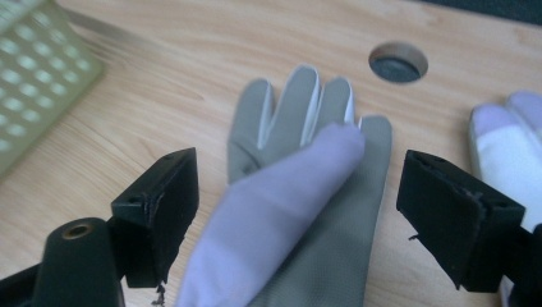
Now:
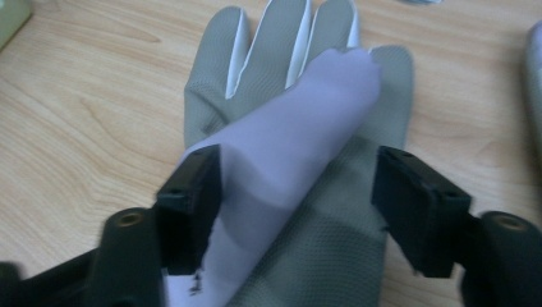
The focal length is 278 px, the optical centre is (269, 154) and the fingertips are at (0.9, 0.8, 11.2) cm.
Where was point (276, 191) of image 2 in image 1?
[296, 216]
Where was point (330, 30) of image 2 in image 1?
[333, 104]
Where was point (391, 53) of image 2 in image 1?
[377, 121]
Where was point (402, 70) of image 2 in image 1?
[383, 134]
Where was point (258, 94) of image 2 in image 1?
[282, 147]
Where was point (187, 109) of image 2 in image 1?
[230, 155]
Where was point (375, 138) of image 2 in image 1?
[362, 182]
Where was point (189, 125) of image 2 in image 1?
[233, 168]
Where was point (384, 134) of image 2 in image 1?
[369, 180]
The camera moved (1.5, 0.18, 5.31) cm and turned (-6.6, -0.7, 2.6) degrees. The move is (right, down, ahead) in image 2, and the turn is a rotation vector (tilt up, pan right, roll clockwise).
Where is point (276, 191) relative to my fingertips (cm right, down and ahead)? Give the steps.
In image 1: (296, 216)
Lens distortion: small
Corrected for the turn = (296, 216) rotated by (6.6, 0.7, -2.6) degrees = (301, 182)
Shift in x = 301 - 276 = 25 px
Pixels from centre = 301 - 269 = 32 px
Depth = (focal length × move right - pixels from centre × move ahead) / shift = (278 × 1.5 - 32 × 5.31) / 25 = (417 - 169.92) / 25 = 247.08 / 25 = 9.9 cm
Right of the camera = (x - centre x) × depth / focal length = (276 - 269) × 9.9 / 278 = 0.2 cm
Down from the camera = (y - centre y) × depth / focal length = (191 - 154) × 9.9 / 278 = 1.3 cm
Offset = (right, down, depth) - fingertips = (0.2, 1.3, 9.9) - (0.9, 0.8, 11.2) = (-0.7, 0.5, -1.3) cm
Between the fingers? yes
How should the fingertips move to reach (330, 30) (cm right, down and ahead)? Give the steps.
In image 1: (333, 104)
Lens distortion: small
Corrected for the turn = (333, 104) rotated by (6.6, 0.7, -2.6) degrees = (335, 67)
Shift in y = 67 - 30 = 37 px
Pixels from centre = 67 - 154 = -87 px
Depth = (focal length × move down - pixels from centre × move ahead) / shift = (278 × 0.18 - (-87) × 5.31) / 37 = (50.04 - (-461.97)) / 37 = 512.01 / 37 = 13.8 cm
Right of the camera = (x - centre x) × depth / focal length = (330 - 269) × 13.8 / 278 = 3.0 cm
Down from the camera = (y - centre y) × depth / focal length = (30 - 154) × 13.8 / 278 = -6.2 cm
Offset = (right, down, depth) - fingertips = (3.0, -6.2, 13.8) - (0.9, 0.8, 11.2) = (2.1, -7.0, 2.6) cm
Between the fingers? no
